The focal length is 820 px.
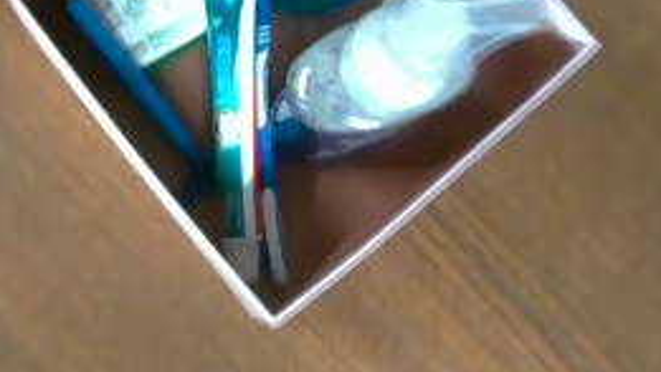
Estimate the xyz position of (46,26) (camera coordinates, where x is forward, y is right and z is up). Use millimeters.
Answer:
(405, -145, 81)

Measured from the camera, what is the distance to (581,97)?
0.471 meters

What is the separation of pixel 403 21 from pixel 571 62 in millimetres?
120

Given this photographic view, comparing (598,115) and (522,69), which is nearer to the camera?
(522,69)

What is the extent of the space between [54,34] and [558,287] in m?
0.296

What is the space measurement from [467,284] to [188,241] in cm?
14.7

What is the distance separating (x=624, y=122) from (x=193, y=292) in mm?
256

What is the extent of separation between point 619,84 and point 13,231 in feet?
1.114

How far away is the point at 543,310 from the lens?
0.452 metres

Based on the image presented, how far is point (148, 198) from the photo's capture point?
16.52 inches

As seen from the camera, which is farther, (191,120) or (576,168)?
(576,168)

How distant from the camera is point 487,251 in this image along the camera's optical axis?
0.450m

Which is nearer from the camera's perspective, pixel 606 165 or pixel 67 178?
pixel 67 178

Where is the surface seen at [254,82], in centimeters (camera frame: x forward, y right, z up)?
(40.8, -3.9, 5.2)

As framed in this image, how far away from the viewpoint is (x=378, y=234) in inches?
13.94

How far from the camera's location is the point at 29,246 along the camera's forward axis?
40.6cm

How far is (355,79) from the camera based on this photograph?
32.3cm

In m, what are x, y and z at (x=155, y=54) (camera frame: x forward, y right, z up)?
(0.407, -0.089, 0.067)

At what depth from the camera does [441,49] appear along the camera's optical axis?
0.297 m

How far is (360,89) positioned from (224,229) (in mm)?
131

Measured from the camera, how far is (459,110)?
1.496 feet
